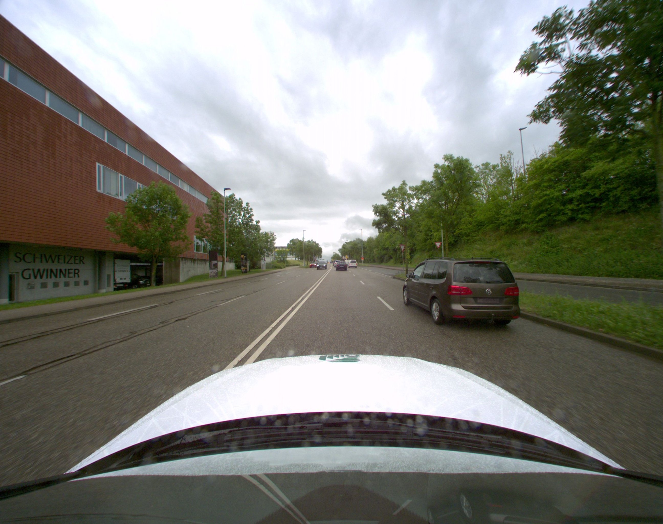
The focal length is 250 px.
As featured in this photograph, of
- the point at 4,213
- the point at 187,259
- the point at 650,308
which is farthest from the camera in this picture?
the point at 187,259

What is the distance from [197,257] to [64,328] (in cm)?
3626

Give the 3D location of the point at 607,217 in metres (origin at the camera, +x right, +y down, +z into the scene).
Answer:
(16.12, -2.56, 14.76)

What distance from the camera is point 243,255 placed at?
123 feet

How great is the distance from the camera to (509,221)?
855 inches

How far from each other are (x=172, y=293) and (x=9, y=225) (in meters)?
10.6

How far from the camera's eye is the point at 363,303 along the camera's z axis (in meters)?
9.15

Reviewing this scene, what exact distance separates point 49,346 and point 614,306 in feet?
39.4

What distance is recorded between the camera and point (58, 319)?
8.45m

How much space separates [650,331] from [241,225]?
35.2 meters

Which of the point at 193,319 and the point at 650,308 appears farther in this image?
the point at 193,319

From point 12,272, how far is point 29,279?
58.4 inches

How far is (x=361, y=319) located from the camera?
6634 mm

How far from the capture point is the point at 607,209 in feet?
48.5

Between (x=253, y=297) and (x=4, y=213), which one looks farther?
(x=4, y=213)

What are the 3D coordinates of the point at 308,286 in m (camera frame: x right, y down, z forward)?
(-1.82, 1.63, 16.05)

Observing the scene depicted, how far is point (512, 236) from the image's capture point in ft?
72.2

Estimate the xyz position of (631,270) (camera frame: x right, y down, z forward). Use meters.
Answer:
(13.56, 0.46, 11.40)

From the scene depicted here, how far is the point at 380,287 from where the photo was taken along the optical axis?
578 inches

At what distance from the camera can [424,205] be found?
14.5 meters

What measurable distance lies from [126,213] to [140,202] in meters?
3.35

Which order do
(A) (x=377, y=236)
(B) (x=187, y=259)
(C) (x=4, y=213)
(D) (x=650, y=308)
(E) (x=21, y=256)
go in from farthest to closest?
(A) (x=377, y=236) → (B) (x=187, y=259) → (E) (x=21, y=256) → (C) (x=4, y=213) → (D) (x=650, y=308)

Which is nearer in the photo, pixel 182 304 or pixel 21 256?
pixel 182 304
